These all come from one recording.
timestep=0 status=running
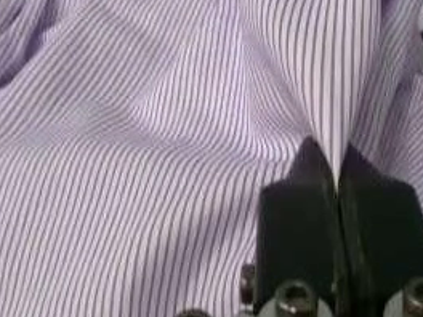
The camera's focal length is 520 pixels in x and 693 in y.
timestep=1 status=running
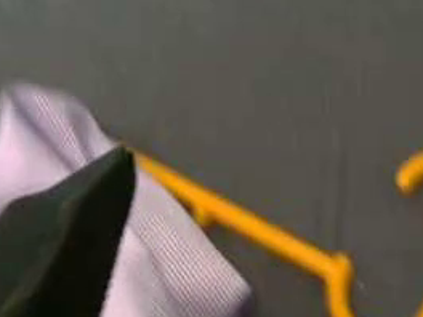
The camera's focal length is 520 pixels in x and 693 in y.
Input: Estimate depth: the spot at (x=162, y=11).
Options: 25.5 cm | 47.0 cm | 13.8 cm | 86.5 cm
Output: 47.0 cm
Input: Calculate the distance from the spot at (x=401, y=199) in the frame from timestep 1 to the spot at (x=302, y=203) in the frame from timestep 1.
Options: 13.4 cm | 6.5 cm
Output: 6.5 cm
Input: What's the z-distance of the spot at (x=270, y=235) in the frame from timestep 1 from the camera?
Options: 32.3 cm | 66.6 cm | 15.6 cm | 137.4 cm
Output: 32.3 cm
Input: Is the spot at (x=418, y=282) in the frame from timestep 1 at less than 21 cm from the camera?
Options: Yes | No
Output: No
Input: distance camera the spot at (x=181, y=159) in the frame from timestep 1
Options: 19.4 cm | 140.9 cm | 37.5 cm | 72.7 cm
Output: 37.5 cm
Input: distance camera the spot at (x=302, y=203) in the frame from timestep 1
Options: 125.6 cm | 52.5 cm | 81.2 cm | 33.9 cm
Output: 33.9 cm
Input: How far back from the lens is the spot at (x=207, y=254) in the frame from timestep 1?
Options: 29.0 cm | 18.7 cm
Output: 29.0 cm
